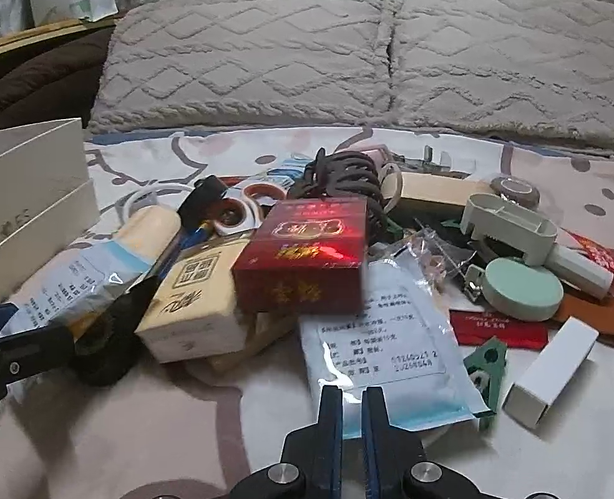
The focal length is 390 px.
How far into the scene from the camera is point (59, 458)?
137mm

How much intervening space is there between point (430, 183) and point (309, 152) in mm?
202

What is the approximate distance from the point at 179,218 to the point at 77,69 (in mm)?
749

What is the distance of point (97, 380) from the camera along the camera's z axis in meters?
0.173

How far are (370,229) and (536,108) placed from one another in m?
0.534

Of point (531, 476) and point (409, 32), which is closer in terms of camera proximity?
point (531, 476)

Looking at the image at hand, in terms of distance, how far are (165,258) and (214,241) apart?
5.1 centimetres

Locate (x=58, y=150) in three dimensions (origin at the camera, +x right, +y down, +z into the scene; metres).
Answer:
(-0.247, -0.106, 0.318)

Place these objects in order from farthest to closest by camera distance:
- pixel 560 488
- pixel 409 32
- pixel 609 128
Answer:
pixel 409 32 → pixel 609 128 → pixel 560 488

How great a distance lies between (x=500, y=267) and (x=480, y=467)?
0.121m

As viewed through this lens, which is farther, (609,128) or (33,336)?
(609,128)

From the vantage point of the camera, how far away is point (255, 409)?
155mm

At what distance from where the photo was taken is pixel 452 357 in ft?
0.466

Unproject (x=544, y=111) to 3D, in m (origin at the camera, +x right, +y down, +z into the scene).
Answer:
(0.393, -0.251, 0.541)

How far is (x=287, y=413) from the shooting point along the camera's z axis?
152 mm

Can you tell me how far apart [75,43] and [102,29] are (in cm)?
12.9

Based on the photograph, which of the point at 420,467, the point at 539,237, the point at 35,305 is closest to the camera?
the point at 420,467

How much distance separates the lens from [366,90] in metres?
0.651

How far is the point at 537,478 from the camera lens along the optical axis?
0.360 ft

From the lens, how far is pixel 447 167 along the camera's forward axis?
0.346 meters

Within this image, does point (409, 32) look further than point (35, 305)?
Yes

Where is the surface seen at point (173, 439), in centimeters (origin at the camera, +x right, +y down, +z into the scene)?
(-6.0, 7.9, 14.5)

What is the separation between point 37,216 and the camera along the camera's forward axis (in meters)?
0.301
